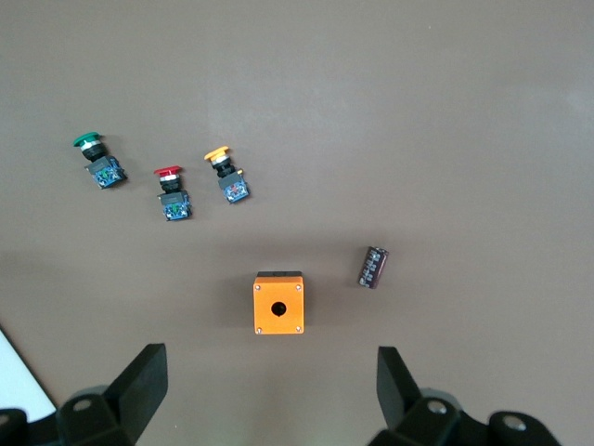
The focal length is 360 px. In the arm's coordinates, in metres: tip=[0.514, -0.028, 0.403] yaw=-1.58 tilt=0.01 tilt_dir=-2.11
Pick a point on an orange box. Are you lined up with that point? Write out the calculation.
Orange box: pixel (278, 303)
Going straight down, the gripper lands at: (287, 230)
Offset right in the picture ≈ -0.013 m
Offset up in the picture ≈ -0.101 m
Picture right, in the arm's axes = (cos(yaw), sin(yaw)) = (cos(-1.58), sin(-1.58)) = (-0.009, -1.000)
Picture up, in the arm's axes = (-sin(yaw), cos(yaw)) = (1.000, -0.009)
Move = offset right × picture right + offset up × picture up = -0.013 × (-0.009, -1.000) + (-0.101) × (1.000, -0.009) = (-0.101, 0.014) m
Target = tip + move = (0.514, -0.028) + (-0.101, 0.014) = (0.413, -0.014) m
Length of the move = √((-0.101)² + 0.014²) = 0.102 m
Lined up (within 0.02 m)? 0.102 ≥ 0.02, so no
